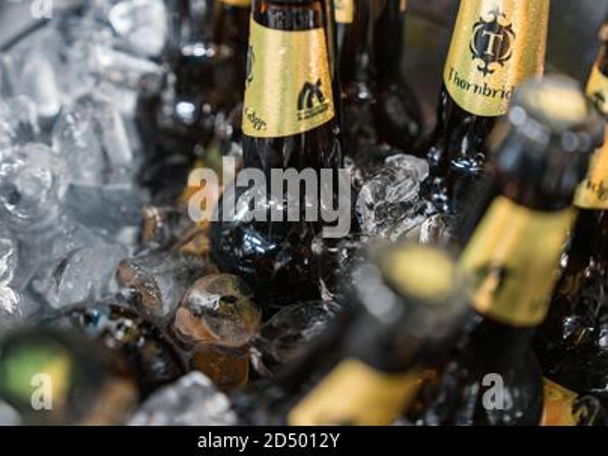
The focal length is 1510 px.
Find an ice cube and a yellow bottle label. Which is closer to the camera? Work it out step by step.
Ice cube: at (187, 405), depth ≈ 48.3 cm
Yellow bottle label: at (355, 398), depth ≈ 43.8 cm
Depths: 43.8 < 48.3
Answer: yellow bottle label
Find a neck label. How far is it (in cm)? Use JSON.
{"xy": [494, 48], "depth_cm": 56.0}
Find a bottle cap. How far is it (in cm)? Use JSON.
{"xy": [411, 289], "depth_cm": 41.3}
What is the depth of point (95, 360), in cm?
48.5
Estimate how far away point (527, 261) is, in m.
0.450
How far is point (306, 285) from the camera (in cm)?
60.7
